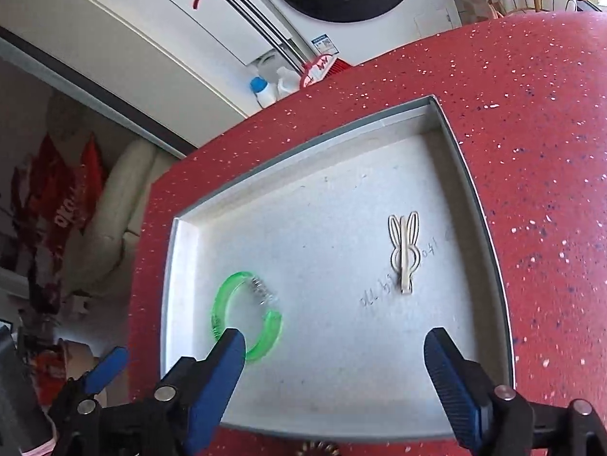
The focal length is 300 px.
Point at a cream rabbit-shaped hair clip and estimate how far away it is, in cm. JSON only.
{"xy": [407, 256], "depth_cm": 18.6}
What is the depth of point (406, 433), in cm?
14.8
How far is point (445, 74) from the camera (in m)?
0.21
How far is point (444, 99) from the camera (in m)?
0.21
